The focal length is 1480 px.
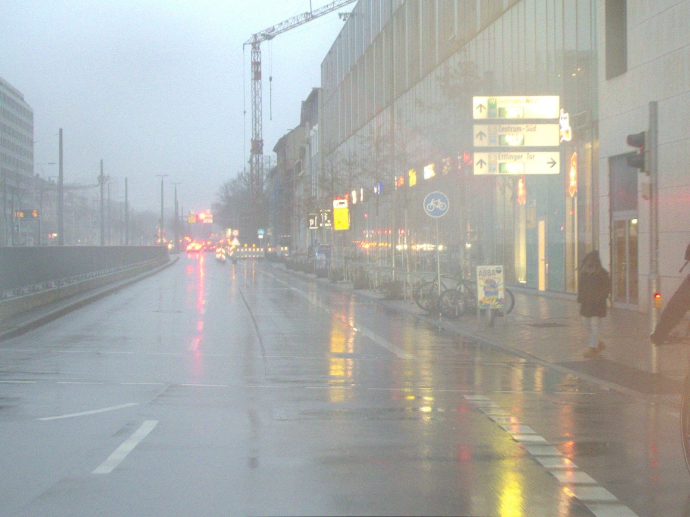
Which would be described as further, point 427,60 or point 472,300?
point 472,300

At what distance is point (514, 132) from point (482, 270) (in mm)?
2871

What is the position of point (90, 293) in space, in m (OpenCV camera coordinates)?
(-6.97, 0.95, 40.59)

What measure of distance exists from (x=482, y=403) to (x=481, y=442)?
0.78 meters

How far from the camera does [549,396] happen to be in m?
64.0

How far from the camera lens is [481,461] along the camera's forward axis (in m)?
29.9

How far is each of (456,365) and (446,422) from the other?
1342mm

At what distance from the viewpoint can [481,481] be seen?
98.7 feet

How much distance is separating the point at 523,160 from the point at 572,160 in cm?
99

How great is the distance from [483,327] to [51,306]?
366 inches

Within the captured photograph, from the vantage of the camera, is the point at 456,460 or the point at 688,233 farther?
the point at 456,460

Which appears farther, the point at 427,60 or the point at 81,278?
the point at 81,278

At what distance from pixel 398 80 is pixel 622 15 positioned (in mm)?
4657

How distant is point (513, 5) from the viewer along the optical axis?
49.1 metres

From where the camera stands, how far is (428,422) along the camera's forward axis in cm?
3480

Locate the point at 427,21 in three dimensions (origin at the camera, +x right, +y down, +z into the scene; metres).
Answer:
(1.66, -4.77, 29.90)

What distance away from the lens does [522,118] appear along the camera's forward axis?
2995 centimetres

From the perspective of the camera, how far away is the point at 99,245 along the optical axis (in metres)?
45.7

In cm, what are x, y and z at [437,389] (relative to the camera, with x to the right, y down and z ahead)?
(219, 308, 3484)

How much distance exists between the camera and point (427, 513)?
98.2 ft

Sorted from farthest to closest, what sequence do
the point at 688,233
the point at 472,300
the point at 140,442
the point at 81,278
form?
the point at 81,278 → the point at 472,300 → the point at 688,233 → the point at 140,442

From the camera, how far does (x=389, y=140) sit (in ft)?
98.8

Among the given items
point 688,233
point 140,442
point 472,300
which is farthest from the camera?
point 472,300
